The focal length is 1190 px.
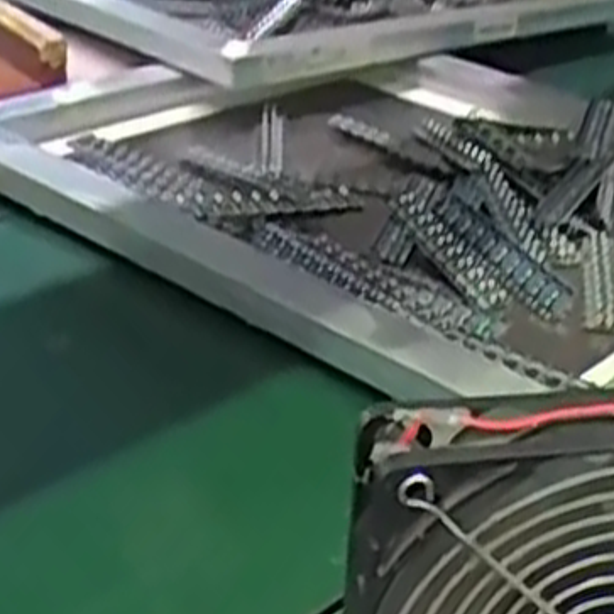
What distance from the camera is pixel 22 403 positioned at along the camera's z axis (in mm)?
510

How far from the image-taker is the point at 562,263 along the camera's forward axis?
0.633 meters

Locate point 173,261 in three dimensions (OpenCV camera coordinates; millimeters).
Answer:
(-65, -22, 591)

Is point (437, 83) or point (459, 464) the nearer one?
point (459, 464)

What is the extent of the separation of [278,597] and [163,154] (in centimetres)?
39.7

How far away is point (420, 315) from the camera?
0.556 meters

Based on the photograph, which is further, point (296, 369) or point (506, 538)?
point (296, 369)

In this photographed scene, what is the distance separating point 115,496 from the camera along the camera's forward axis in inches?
18.11

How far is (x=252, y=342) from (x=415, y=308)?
0.078 m

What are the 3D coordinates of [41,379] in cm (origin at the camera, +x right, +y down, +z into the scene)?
(-11.4, 3.2, 52.5)

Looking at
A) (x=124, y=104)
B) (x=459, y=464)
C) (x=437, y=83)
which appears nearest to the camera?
(x=459, y=464)

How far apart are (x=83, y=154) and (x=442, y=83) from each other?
278 millimetres

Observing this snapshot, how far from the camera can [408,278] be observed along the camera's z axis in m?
0.591

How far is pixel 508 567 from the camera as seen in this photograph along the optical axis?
0.911 feet

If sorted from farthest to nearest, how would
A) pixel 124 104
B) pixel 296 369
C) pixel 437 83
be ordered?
pixel 437 83 > pixel 124 104 > pixel 296 369

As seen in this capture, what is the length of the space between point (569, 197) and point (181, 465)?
302 mm

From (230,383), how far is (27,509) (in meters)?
0.117

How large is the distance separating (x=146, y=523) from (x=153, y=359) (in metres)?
0.120

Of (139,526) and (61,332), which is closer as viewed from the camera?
(139,526)

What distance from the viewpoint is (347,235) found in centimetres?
65.4

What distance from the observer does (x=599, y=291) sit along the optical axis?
0.593 m

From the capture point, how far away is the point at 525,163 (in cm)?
71.4

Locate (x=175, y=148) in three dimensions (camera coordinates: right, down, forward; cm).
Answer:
(-8.0, -9.7, 74.6)
